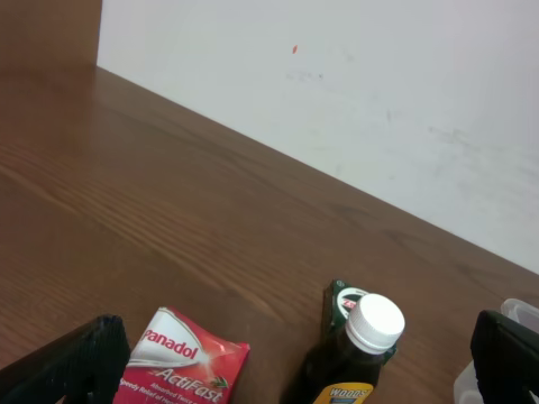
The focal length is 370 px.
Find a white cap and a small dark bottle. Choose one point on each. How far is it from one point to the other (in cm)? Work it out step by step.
White cap: pixel (376, 323), depth ≈ 20.3 cm
Small dark bottle: pixel (337, 376), depth ≈ 21.7 cm
Difference in the image plane ≈ 4.1 cm
Depth difference = 21.7 - 20.3 = 1.4 cm
Total distance = √(difference in the image plane² + depth difference²) = √(4.1² + 1.4²) = 4.3 cm
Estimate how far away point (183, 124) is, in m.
0.59
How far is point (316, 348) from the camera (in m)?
0.24
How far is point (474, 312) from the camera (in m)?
0.44
